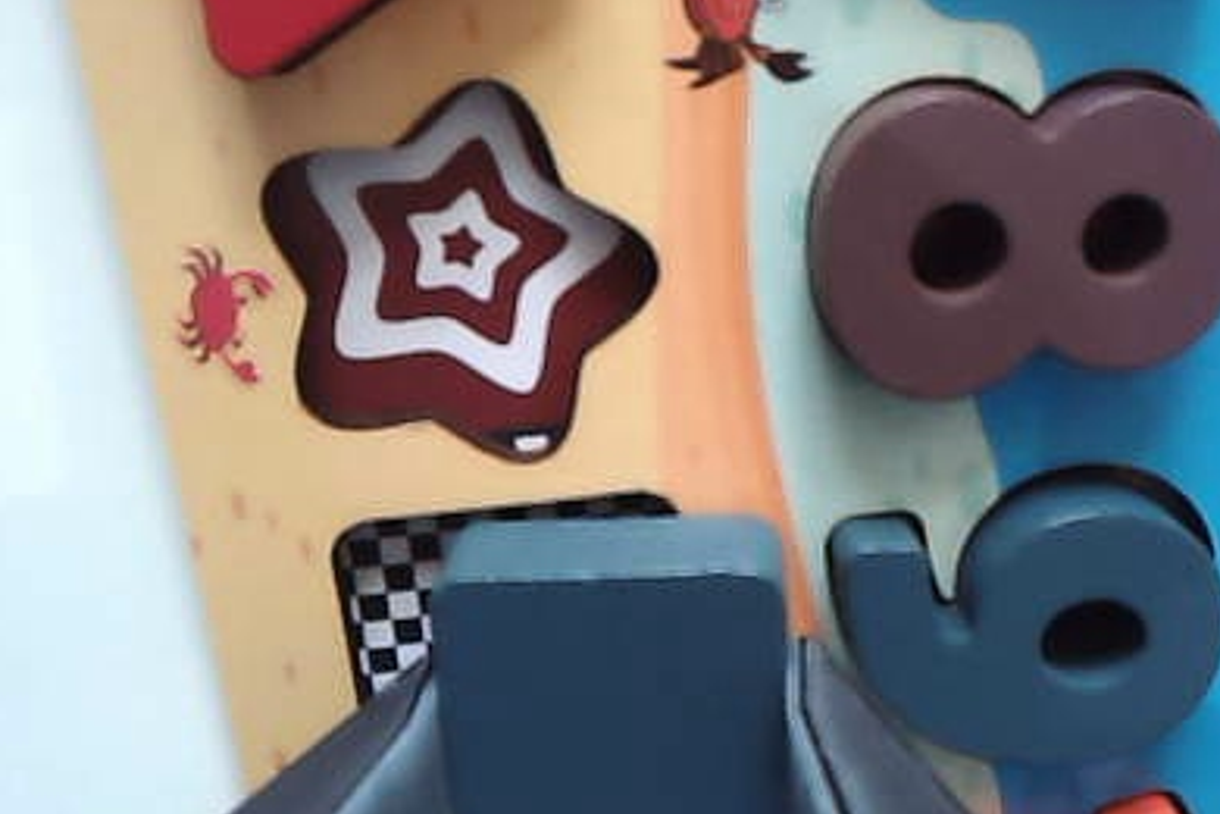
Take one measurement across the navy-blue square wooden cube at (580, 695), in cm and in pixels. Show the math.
Real size ≈ 2.8 cm
Edges: (439, 699), (783, 691)
Size in pixels = √((783 - 439)² + (699 - 691)²) = 344 px
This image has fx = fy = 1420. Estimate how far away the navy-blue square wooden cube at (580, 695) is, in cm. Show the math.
Depth = focal length × real size / size in pixels = 1420 × 2.8 / 344 = 11.6 cm
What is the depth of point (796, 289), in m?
0.133
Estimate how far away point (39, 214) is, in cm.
12.9
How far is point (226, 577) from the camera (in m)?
0.138
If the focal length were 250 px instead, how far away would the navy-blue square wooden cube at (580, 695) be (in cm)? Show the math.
Depth = focal length × real size / size in pixels = 250 × 2.8 / 344 = 2.0 cm
